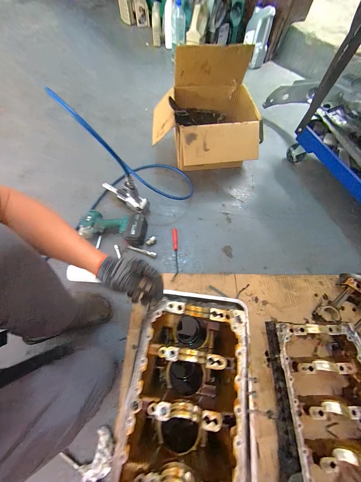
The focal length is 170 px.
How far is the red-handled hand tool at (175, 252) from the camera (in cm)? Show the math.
Opposite edges: (174, 228), (175, 277)
True span parallel to the image plane ~ 20.0 cm
Apparent span = sqrt((175 - 174)**2 + (277 - 228)**2) = 49 px
Distance from the camera = focal length * true span / apparent span = 170 * 20.0 / 49 = 69.4 cm
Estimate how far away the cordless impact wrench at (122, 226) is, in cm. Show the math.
Opposite edges: (78, 222), (146, 232)
True span parallel to the image plane ~ 28.3 cm
Apparent span = sqrt((146 - 78)**2 + (232 - 222)**2) = 69 px
Distance from the camera = focal length * true span / apparent span = 170 * 28.3 / 69 = 69.7 cm
